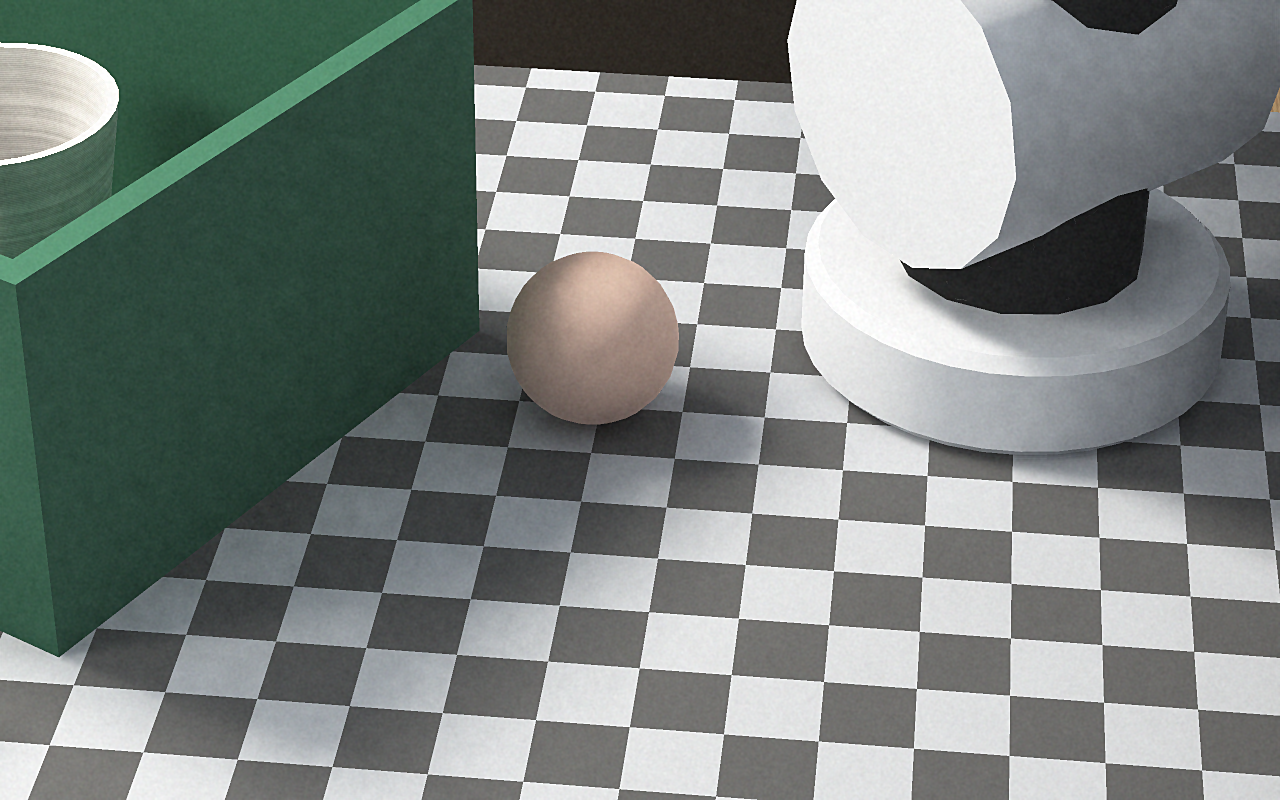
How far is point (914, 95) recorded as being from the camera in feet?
2.983

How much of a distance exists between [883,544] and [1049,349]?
3.13 inches

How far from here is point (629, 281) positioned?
93.7cm

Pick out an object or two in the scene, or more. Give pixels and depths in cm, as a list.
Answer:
- ball [592,338]: 92.8 cm

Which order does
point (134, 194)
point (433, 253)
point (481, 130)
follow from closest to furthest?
point (134, 194), point (433, 253), point (481, 130)

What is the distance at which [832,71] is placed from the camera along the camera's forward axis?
3.076ft

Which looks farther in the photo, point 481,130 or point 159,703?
point 481,130

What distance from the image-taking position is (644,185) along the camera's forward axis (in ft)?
3.554

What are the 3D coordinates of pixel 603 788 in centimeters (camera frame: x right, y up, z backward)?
(-1.0, -10.1, -82.2)

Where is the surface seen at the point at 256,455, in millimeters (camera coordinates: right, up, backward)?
(-112, -16, -917)

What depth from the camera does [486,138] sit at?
3.640ft

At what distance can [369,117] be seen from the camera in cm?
91.3

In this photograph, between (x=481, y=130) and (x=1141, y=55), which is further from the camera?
(x=481, y=130)

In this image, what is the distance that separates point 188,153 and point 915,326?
0.748 ft

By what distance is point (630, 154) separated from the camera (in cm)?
110.1

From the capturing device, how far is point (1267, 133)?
1.119 metres

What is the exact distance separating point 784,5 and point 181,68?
0.481 metres

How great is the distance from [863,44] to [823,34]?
0.060ft
